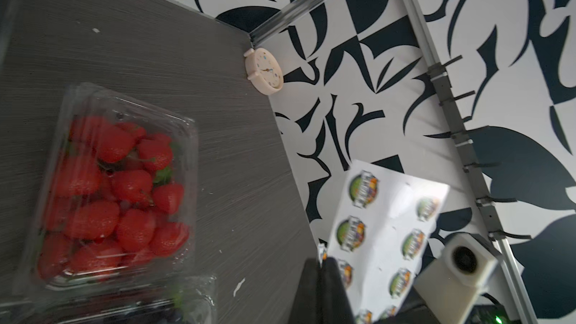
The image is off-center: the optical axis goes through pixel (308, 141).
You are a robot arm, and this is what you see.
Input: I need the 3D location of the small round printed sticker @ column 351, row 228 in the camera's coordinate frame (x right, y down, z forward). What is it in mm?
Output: (22, 55, 153)
